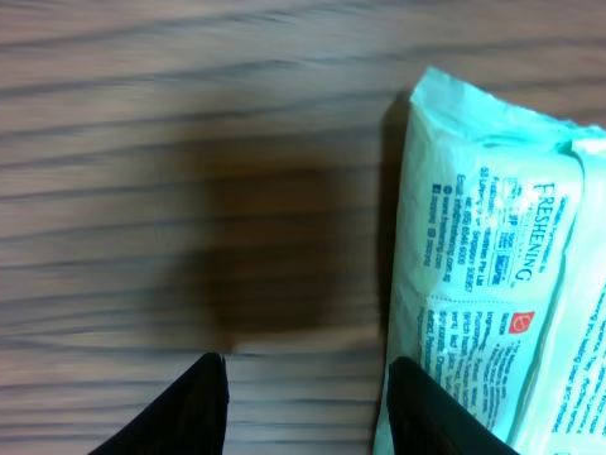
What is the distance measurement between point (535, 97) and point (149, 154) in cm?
9.8

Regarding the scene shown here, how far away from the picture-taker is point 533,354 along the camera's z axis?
0.099 m

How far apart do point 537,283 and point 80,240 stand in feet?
0.358

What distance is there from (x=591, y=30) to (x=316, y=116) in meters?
0.074

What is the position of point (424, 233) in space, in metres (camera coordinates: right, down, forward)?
(0.027, 0.001, 0.090)

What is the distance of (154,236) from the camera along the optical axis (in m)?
0.102

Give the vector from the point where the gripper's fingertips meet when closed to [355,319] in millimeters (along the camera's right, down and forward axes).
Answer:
(12, -10, 15)

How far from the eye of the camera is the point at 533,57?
10.2 centimetres

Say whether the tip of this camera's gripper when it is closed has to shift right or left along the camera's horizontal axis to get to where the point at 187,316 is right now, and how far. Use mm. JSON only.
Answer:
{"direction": "left", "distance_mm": 32}

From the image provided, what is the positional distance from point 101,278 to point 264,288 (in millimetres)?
40

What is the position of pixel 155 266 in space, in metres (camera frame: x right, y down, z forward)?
(-0.037, 0.010, 0.103)

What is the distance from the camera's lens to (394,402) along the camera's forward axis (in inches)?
3.47

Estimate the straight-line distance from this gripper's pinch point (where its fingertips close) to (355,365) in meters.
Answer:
0.021

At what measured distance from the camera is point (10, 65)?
93mm

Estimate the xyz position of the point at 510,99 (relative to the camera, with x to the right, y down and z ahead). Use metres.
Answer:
(0.053, -0.033, 0.103)

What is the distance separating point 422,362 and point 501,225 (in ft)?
0.121

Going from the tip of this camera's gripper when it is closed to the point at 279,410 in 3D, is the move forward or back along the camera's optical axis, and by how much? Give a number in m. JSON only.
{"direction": "forward", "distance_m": 0.017}

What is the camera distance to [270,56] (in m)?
0.097

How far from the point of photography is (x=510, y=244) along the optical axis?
0.288ft

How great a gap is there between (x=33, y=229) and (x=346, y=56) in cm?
8.6

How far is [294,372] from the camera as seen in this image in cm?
11.1

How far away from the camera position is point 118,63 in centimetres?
9.5
